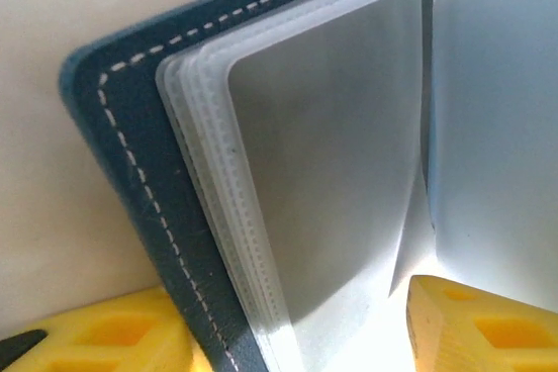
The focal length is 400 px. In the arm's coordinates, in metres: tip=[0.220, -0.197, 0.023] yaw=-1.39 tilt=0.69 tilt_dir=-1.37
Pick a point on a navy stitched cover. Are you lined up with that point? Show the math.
Navy stitched cover: pixel (125, 164)
Where the gripper would land if lowered vertically: (298, 277)
Error right in the picture ≈ -0.033 m
Error up in the picture ≈ 0.043 m
Picture right, in the arm's axes = (cos(yaw), sin(yaw)) = (cos(-1.39), sin(-1.39)) = (0.180, -0.984)
Picture up, in the arm's axes = (-sin(yaw), cos(yaw)) = (0.984, 0.180)
Move = error right · picture right + error up · picture up = -0.033 · (0.180, -0.984) + 0.043 · (0.984, 0.180) = (0.036, 0.040) m
New position = tip + move = (0.220, -0.197) + (0.036, 0.040) = (0.256, -0.157) m
Distance to move = √(0.036² + 0.040²) = 0.054 m
Lined up (within 0.02 m)? 0.054 ≥ 0.02, so no
